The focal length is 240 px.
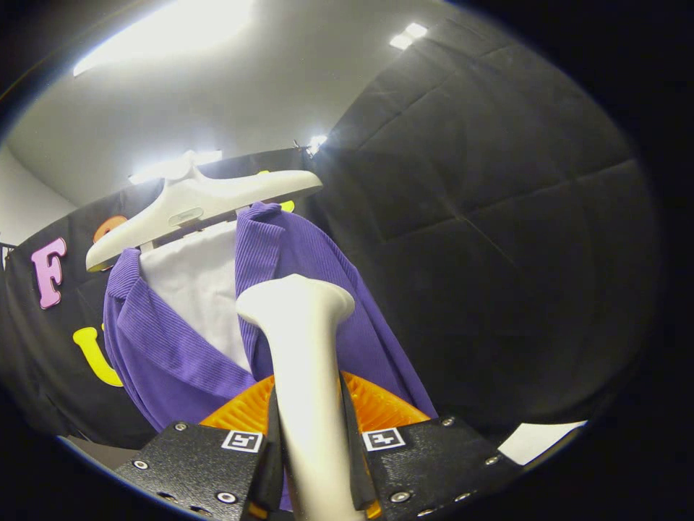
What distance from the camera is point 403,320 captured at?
2.792 ft

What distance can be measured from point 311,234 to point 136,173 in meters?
3.21

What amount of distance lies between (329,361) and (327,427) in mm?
44

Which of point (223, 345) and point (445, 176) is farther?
point (445, 176)

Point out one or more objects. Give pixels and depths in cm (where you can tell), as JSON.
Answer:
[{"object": "garment steamer", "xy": [302, 362], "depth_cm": 11.1}, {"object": "hanger", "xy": [189, 206]}, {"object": "purple shirt", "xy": [168, 354], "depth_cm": 18.7}]

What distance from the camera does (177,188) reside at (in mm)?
269

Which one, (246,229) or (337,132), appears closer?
(246,229)

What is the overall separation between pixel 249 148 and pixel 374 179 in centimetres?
262.1

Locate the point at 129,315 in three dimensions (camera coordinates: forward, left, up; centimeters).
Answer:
(18.2, 25.0, -7.2)

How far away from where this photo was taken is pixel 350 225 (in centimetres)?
101.8

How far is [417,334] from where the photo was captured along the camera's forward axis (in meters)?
0.80

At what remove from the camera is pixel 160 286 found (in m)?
0.23

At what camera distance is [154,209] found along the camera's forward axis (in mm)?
250

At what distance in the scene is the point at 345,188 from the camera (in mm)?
989

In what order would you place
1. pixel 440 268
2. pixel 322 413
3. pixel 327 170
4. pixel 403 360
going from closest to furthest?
pixel 322 413 → pixel 403 360 → pixel 440 268 → pixel 327 170

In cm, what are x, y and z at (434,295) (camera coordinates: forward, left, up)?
(71.8, -28.4, -12.4)

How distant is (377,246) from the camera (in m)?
0.91

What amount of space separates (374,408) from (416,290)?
729mm
